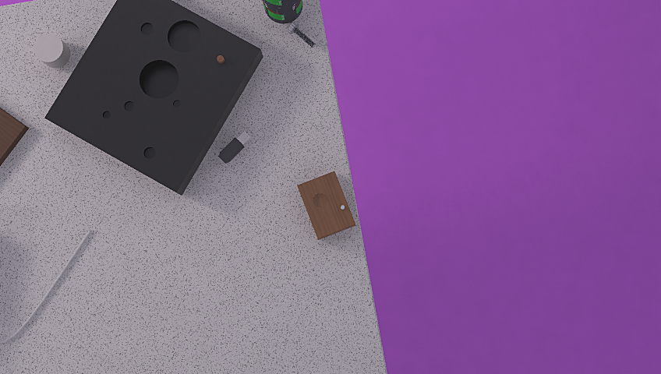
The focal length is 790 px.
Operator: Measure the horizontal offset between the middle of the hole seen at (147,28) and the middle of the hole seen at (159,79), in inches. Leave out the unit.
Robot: 2.8
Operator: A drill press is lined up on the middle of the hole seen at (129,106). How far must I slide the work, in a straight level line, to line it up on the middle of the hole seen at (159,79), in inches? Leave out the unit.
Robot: 2.1
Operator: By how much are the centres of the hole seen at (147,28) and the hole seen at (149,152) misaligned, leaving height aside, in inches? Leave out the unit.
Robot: 6.6
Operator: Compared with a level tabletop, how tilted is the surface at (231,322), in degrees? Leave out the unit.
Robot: 0
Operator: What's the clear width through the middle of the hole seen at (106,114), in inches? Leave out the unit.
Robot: 0.4
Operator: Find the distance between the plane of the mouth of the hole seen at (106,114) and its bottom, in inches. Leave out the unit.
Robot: 0.2
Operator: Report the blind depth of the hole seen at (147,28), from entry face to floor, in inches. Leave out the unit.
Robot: 0.2
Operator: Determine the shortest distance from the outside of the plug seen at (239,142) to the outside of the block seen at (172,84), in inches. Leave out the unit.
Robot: 0.7
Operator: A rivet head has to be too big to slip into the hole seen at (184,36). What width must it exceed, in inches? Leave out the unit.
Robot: 1.7
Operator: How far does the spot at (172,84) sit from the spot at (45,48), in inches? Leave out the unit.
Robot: 6.8
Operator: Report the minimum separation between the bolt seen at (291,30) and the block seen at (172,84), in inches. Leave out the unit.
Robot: 1.8
